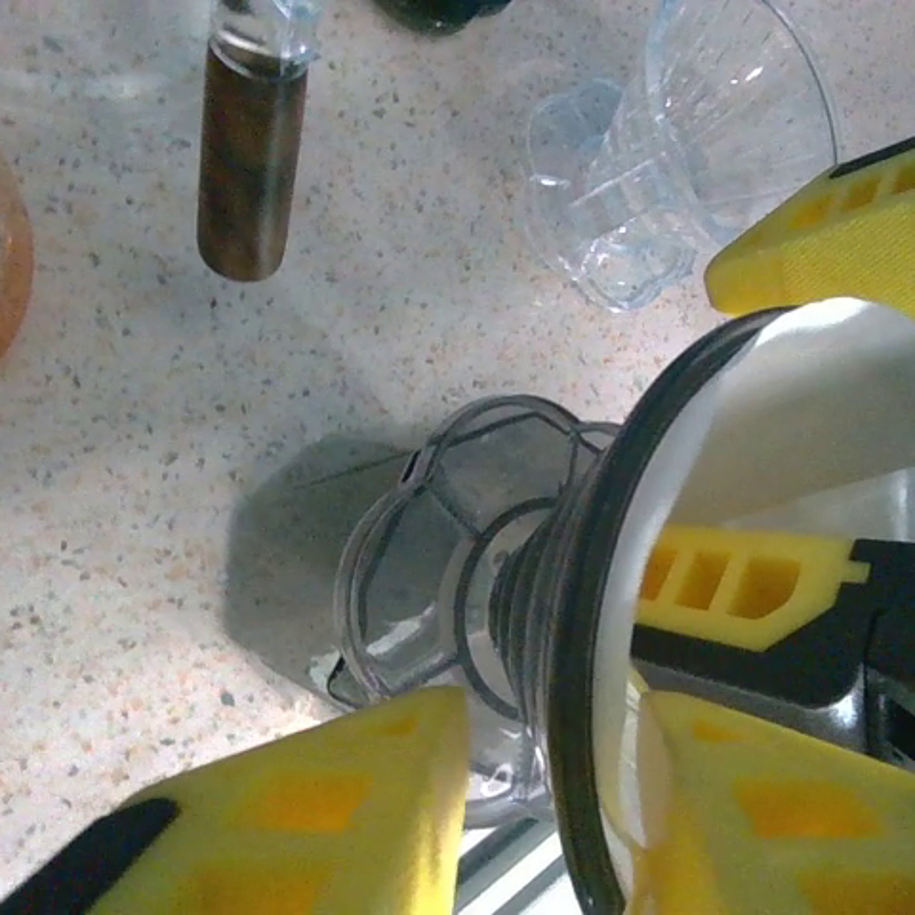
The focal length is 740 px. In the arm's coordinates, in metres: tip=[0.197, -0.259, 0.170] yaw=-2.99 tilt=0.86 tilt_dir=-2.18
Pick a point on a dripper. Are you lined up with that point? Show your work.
Dripper: pixel (418, 591)
Going straight down, the gripper lands at: (551, 729)
Gap right in the picture: about 0.012 m, after correcting for the viewing angle (in raw pixels, the point is left of the landing spot)
Gap up in the picture: about 0.013 m
Picture right, in the arm's axes = (cos(yaw), sin(yaw)) = (cos(-2.99), sin(-2.99)) = (-0.989, -0.151)
Picture up, in the arm's axes = (-sin(yaw), cos(yaw)) = (0.151, -0.989)
Move = gap right * picture right + gap up * picture up = 0.012 * (-0.989, -0.151) + 0.013 * (0.151, -0.989) = (-0.010, -0.015) m
Goal = tip + move = (0.197, -0.259) + (-0.010, -0.015) = (0.187, -0.274) m
Length of the move = sqrt((-0.010)^2 + (-0.015)^2) = 0.018 m
Lined up (within 0.02 m)? 0.018 < 0.02, so yes
